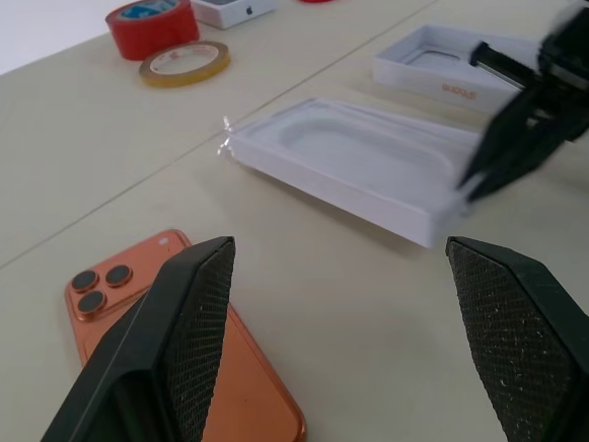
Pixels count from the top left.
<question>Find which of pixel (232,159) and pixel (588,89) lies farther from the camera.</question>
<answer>pixel (232,159)</answer>
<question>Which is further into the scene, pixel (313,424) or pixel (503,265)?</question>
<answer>pixel (313,424)</answer>
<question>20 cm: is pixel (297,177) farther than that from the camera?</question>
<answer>Yes.</answer>
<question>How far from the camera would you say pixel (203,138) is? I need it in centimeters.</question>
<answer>34.7</answer>
